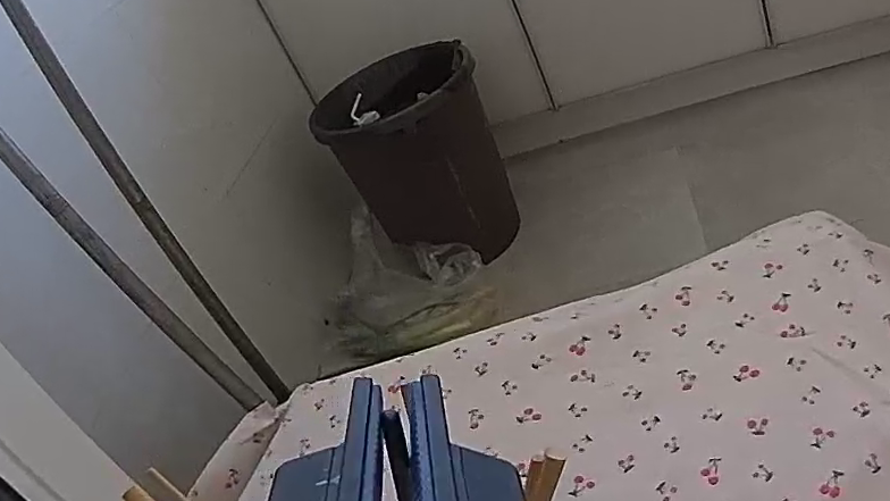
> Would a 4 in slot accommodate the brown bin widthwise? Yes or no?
No
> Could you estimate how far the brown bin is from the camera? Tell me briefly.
It's about 37.8 in away.
